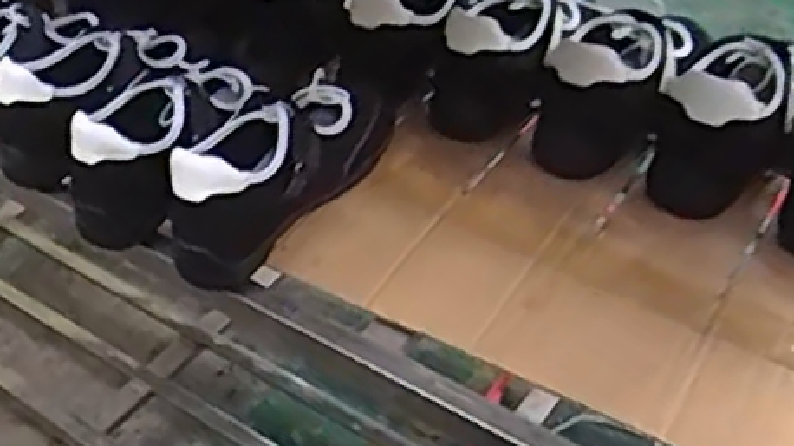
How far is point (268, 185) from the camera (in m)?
0.746
